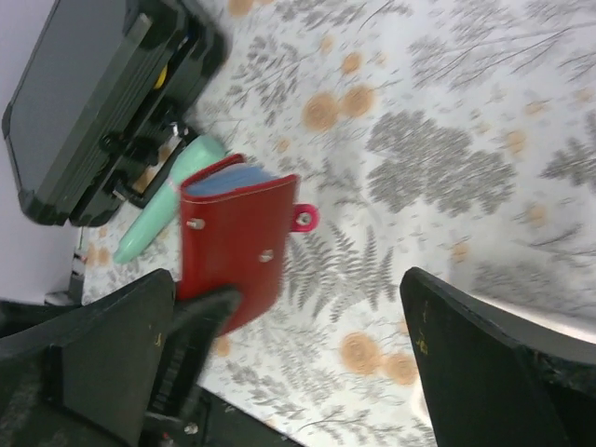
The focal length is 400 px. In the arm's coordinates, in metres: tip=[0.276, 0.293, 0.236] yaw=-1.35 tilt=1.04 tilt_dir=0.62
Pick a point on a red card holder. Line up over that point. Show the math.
Red card holder: pixel (239, 223)
Going straight down, the gripper lands at: (440, 259)
Gap right in the picture ≈ -0.065 m
Gap up in the picture ≈ 0.026 m
Picture right, in the arm's axes = (cos(yaw), sin(yaw)) = (cos(-1.35), sin(-1.35)) = (0.219, -0.976)
Picture up, in the arm's axes = (-sin(yaw), cos(yaw)) = (0.976, 0.219)
Move = gap right × picture right + gap up × picture up = -0.065 × (0.219, -0.976) + 0.026 × (0.976, 0.219) = (0.011, 0.069) m
Target = tip + move = (0.276, 0.293) + (0.011, 0.069) = (0.287, 0.362) m
Length of the move = √(0.011² + 0.069²) = 0.070 m
Already lined up (within 0.02 m)? 0.070 ≥ 0.02, so no
